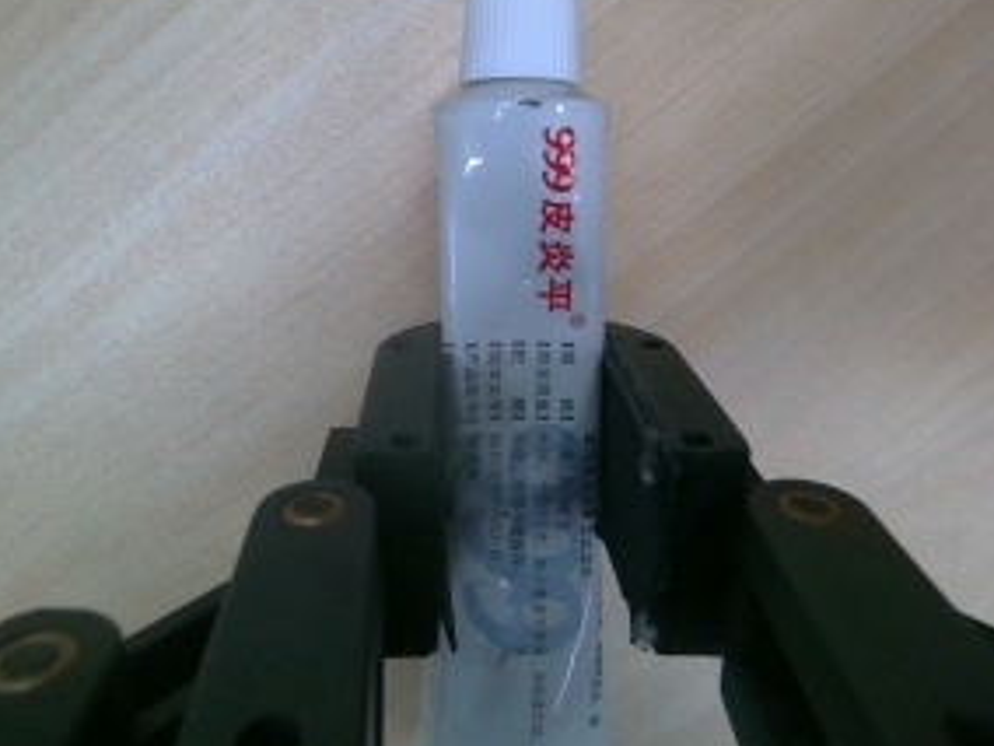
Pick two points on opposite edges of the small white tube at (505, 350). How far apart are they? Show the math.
Actual span ≈ 1.9 cm
Edge pixels: (446, 350), (600, 350)
Apparent span = 600 - 446 = 154 px
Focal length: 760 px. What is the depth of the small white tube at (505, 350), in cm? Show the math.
Distance from the camera = focal length * actual span / apparent span = 760 * 1.9 / 154 = 9.4 cm
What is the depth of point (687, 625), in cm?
7.8
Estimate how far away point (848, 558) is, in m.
0.065
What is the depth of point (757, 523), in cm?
7.0
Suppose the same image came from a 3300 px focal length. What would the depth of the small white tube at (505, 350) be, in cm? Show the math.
Distance from the camera = focal length * actual span / apparent span = 3300 * 1.9 / 154 = 40.7 cm
